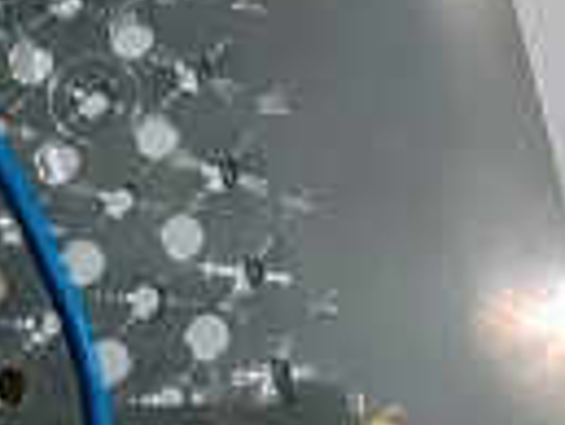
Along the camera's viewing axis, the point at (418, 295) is 25.7 cm out.
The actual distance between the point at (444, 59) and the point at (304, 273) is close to 4.9 cm.
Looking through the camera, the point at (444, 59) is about 26.1 cm away.
